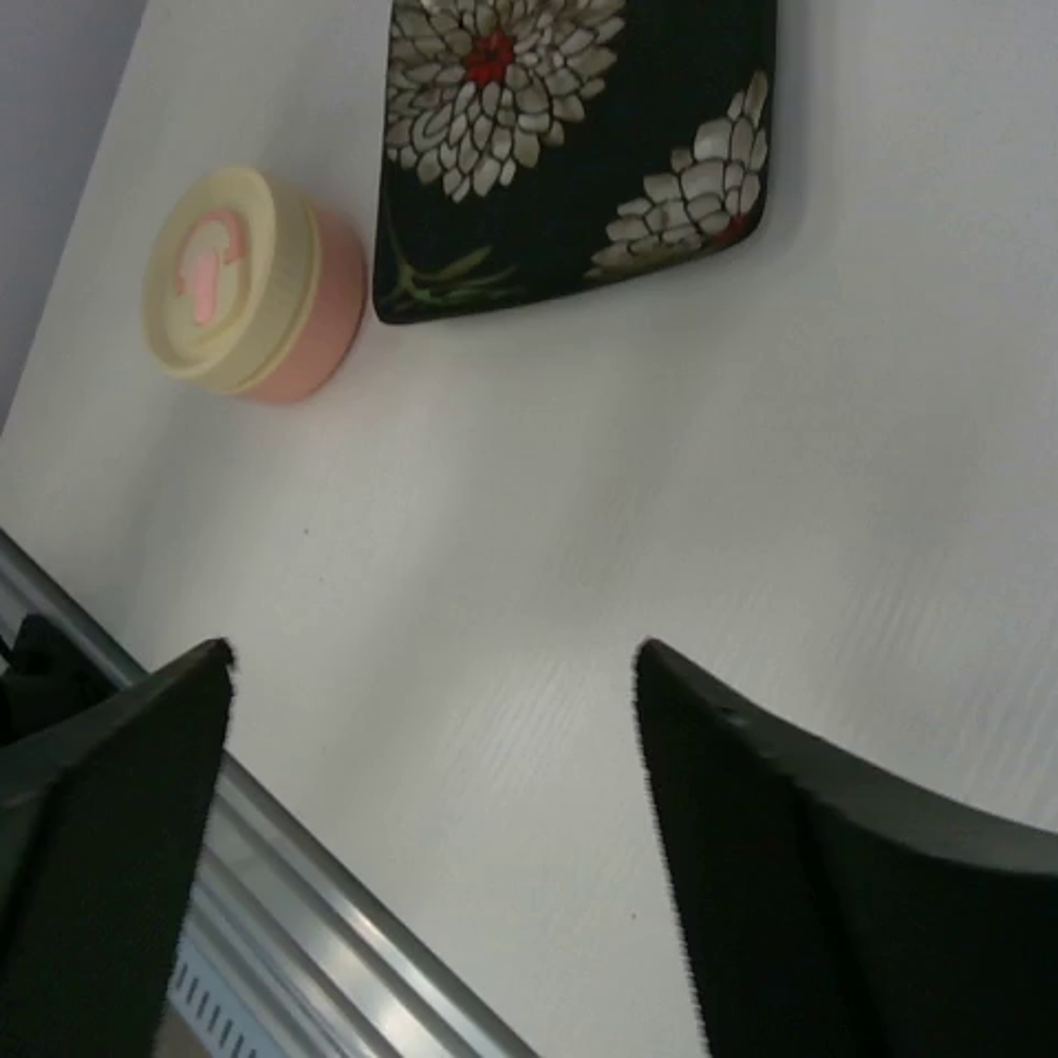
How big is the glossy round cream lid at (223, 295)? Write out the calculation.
Real size ≈ 10.6 cm
Opposite edges: (194, 379), (265, 177)
Apparent size = √((265 - 194)² + (379 - 177)²) = 214 px
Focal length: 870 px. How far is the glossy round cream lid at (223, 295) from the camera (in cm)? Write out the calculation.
Depth = focal length · real size / apparent size = 870 · 10.6 / 214 = 43.1 cm
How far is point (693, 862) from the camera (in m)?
0.116
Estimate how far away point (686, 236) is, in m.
0.336
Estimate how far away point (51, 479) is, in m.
0.635
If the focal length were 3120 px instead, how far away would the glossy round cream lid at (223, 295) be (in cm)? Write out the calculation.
Depth = focal length · real size / apparent size = 3120 · 10.6 / 214 = 154.5 cm
